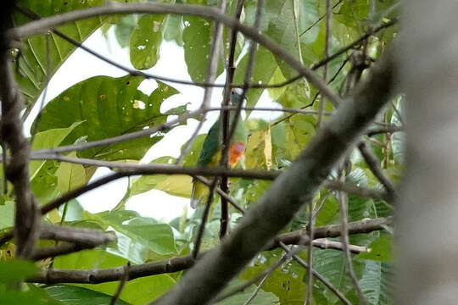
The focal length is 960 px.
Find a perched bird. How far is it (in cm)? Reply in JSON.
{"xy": [215, 148], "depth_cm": 180.6}
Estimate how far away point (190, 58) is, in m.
1.56
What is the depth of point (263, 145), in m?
1.46
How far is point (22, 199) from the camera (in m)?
0.91
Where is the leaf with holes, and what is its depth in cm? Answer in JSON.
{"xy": [108, 114], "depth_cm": 162.7}
